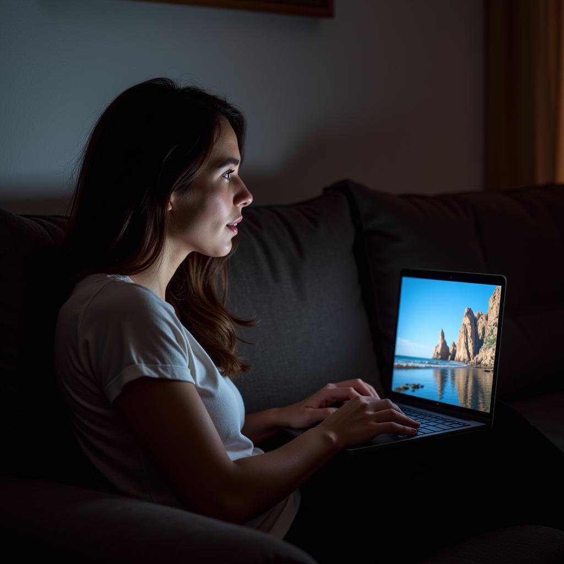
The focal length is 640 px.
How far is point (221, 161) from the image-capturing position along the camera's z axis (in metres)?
1.10

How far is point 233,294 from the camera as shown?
4.43 feet

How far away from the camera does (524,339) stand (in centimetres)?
166

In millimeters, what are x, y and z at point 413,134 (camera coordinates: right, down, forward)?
(456, -512, 2215)

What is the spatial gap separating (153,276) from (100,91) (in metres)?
0.65

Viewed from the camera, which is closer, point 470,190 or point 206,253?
point 206,253

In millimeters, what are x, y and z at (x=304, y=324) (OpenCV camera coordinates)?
(50, 94, 1426)

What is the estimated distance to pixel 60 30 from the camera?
1447mm

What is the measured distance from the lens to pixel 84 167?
3.52 feet

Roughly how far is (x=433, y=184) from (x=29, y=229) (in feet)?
5.18

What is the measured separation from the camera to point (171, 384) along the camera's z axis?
0.82 metres

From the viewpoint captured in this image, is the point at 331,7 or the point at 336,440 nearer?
the point at 336,440

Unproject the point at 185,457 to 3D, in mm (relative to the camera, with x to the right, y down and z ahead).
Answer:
(-122, 222, 803)

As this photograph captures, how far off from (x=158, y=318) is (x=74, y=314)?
133 millimetres

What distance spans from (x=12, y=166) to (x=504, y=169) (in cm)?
176

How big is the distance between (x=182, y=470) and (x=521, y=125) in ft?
6.55

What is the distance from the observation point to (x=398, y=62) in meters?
2.14

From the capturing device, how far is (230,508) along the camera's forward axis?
2.72 ft

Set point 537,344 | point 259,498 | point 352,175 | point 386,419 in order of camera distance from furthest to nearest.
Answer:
point 352,175 > point 537,344 > point 386,419 > point 259,498

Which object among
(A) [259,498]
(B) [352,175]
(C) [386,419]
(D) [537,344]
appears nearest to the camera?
(A) [259,498]

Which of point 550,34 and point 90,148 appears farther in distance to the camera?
point 550,34

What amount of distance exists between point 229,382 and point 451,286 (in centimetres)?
49

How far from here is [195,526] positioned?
68 centimetres
